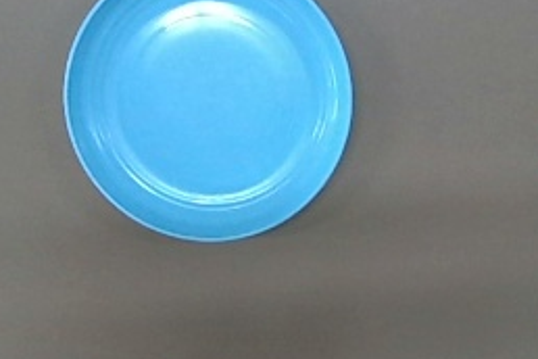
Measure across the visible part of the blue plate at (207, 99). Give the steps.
Physical size ~ 19.8 cm
Edges: (63, 98), (353, 98)
Size in the image = 353 - 63 = 290 px
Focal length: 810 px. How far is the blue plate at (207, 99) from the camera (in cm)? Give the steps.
Depth = focal length * physical size / size in the image = 810 * 19.8 / 290 = 55.3 cm
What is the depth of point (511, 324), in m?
0.60
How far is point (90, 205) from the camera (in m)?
0.59
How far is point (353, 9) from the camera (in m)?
0.56
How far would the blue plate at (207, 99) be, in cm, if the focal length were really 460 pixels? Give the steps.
Depth = focal length * physical size / size in the image = 460 * 19.8 / 290 = 31.4 cm
